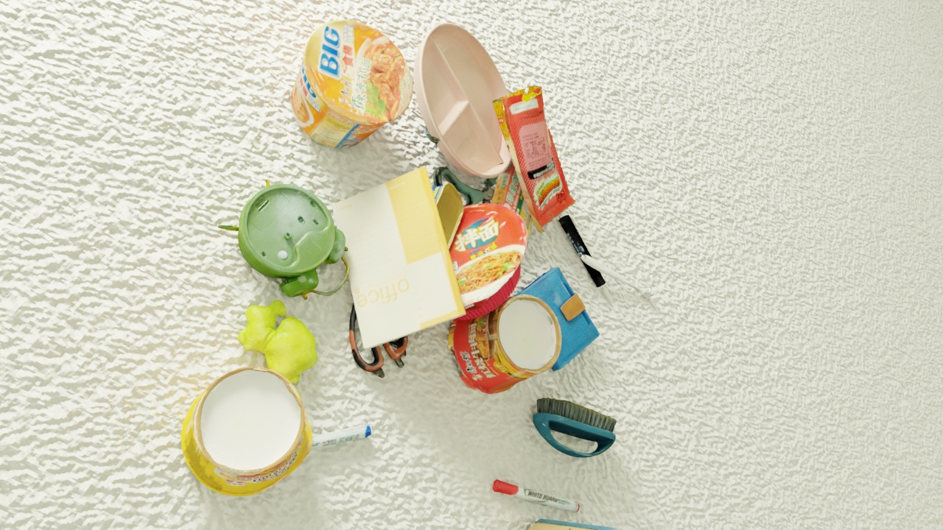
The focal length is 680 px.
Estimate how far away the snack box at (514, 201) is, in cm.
107.0
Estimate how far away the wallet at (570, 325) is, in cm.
104.6
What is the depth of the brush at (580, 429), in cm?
99.4
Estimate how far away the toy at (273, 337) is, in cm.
81.9
